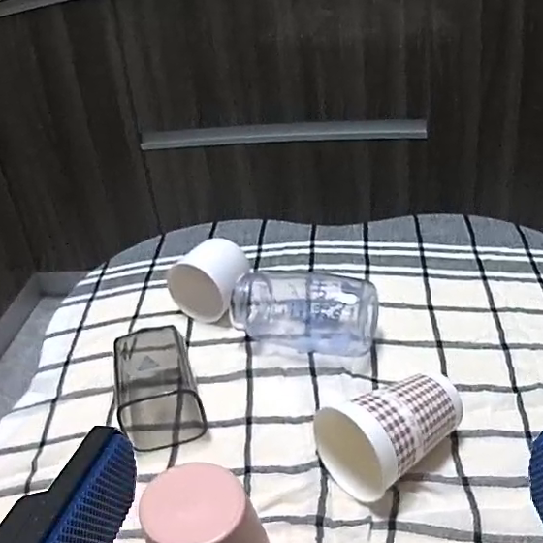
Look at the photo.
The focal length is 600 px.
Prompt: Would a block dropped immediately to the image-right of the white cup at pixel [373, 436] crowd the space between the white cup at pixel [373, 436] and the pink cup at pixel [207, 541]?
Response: no

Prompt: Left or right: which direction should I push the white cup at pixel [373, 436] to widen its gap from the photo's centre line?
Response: right

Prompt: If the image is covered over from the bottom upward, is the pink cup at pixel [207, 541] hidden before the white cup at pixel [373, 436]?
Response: yes

